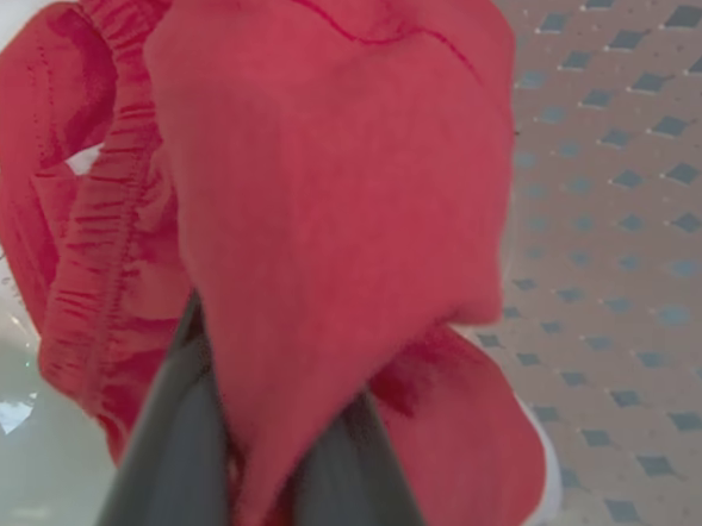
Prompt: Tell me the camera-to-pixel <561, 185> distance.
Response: 0.17 metres

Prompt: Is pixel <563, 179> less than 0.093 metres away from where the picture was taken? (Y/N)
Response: N

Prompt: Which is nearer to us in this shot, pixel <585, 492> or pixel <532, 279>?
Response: Pixel <585, 492>

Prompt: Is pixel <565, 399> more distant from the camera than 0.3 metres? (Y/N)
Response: N

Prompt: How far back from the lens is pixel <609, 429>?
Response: 0.14 metres

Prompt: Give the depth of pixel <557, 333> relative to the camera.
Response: 0.16 metres

